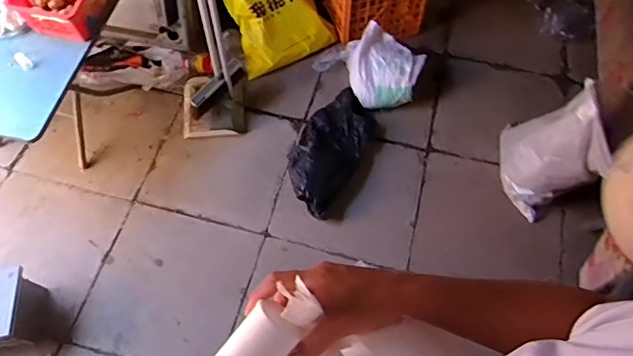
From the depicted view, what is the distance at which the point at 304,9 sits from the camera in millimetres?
2018

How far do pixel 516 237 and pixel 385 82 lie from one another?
79.2 cm

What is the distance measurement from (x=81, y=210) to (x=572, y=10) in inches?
100.77

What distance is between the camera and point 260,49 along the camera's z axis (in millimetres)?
2055

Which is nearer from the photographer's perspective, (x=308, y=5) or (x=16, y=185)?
(x=16, y=185)

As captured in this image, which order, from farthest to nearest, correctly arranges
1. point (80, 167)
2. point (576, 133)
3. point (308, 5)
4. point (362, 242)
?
point (308, 5) → point (80, 167) → point (362, 242) → point (576, 133)

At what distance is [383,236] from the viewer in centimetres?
169.0

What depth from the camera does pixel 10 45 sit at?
57.92 inches

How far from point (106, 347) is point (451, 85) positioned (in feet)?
5.585

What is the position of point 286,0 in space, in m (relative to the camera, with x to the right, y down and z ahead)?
(-0.131, -0.779, 2.017)

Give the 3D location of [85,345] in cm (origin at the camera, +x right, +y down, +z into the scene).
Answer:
(-76.5, 55.5, 152.3)

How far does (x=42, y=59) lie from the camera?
4.777ft

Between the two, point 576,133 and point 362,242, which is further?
point 362,242

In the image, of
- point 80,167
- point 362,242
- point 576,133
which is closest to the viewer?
point 576,133

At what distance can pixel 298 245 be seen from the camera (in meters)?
1.653

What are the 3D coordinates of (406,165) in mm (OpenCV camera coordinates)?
(359, -50, 1832)

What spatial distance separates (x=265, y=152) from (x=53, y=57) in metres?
0.817

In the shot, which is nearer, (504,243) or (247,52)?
(504,243)

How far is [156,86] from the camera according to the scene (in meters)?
2.029

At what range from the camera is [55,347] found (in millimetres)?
1524

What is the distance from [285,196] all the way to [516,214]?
0.877 meters

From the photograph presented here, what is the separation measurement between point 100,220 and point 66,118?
18.26 inches

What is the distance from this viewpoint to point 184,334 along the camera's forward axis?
1551 millimetres
